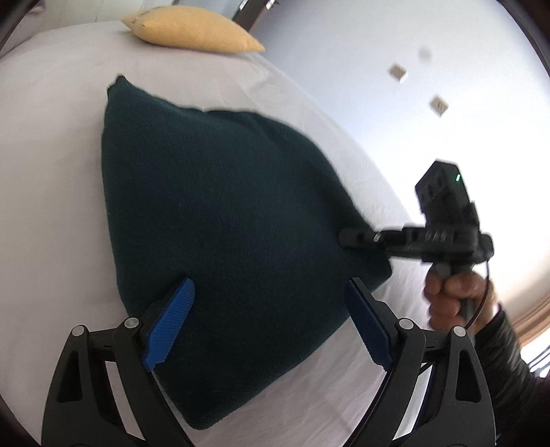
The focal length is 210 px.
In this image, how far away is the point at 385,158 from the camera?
1160 millimetres

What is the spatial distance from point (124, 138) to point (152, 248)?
97 mm

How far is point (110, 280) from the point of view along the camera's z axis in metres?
0.114

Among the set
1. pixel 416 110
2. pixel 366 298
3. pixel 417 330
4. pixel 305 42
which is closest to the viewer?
pixel 417 330

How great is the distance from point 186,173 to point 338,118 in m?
1.461

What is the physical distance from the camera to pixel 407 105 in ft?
3.089

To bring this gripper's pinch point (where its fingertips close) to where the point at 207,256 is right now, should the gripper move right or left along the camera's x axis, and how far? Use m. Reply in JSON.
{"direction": "left", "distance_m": 0.041}

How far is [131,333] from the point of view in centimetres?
6.1

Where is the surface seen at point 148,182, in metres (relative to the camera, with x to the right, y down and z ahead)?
(-0.086, -0.028, 0.134)

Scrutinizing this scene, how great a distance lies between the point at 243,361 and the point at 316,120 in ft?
1.698

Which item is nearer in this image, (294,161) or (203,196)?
(203,196)

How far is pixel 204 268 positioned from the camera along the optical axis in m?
0.133

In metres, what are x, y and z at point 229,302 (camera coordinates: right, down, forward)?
(-0.026, 0.052, 0.131)

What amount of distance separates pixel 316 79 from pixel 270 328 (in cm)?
171.5

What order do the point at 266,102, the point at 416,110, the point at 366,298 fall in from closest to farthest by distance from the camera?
the point at 366,298
the point at 266,102
the point at 416,110

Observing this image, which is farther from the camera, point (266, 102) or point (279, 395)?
point (266, 102)

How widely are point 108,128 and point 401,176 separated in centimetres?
138.3

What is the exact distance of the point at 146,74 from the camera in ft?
0.918

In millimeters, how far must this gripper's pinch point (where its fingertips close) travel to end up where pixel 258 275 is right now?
22

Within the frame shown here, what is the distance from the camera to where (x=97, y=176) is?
14.7 cm

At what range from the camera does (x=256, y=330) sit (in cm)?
13.1

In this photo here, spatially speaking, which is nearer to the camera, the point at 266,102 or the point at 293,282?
the point at 293,282

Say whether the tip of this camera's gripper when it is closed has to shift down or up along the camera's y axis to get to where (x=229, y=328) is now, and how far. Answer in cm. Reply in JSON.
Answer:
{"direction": "down", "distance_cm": 3.3}

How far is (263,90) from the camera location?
1.513 ft

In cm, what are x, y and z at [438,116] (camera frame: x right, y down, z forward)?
(97.2, -60.4, 81.6)

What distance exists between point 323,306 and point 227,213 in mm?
109

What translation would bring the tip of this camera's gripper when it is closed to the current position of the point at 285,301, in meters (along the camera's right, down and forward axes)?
(0.013, 0.025, 0.023)
